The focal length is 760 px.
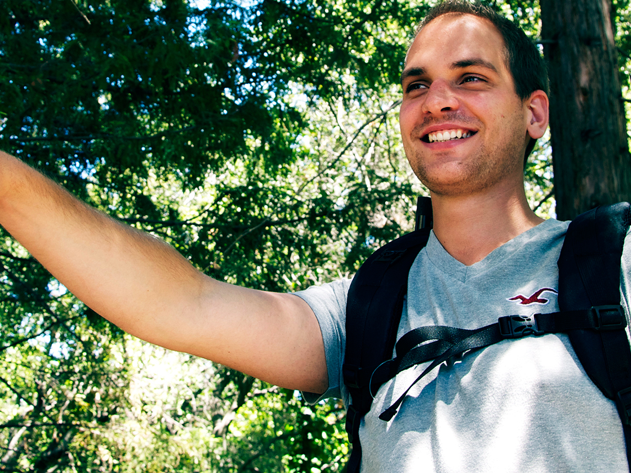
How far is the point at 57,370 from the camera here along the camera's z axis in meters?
10.5

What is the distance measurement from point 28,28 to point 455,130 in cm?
429

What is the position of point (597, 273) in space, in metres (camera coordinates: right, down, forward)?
(0.62, 0.08, 1.67)

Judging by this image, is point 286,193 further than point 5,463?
No

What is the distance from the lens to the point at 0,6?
5358 mm

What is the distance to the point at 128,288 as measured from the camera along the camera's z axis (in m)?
1.73

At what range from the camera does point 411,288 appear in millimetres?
2003

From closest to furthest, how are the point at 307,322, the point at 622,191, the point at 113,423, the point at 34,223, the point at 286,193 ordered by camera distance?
the point at 34,223 < the point at 307,322 < the point at 622,191 < the point at 286,193 < the point at 113,423

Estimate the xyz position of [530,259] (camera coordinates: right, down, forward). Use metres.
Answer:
(0.54, 0.06, 1.89)

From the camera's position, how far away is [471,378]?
1.70 metres

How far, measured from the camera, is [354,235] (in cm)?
710

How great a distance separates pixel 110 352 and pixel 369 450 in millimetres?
9518

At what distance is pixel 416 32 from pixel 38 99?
345 centimetres

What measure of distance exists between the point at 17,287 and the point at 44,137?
2284 mm

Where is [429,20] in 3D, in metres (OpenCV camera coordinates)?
(0.34, -0.64, 2.22)

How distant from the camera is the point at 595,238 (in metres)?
1.73

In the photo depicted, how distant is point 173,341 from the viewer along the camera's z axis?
180cm

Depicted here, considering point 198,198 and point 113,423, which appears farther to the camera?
point 198,198

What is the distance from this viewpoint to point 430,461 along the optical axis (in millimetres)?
1662

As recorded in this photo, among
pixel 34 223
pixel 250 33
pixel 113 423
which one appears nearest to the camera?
pixel 34 223

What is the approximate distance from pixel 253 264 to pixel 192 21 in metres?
1.95

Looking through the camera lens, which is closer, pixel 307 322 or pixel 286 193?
pixel 307 322

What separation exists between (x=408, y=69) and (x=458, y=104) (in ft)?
0.73
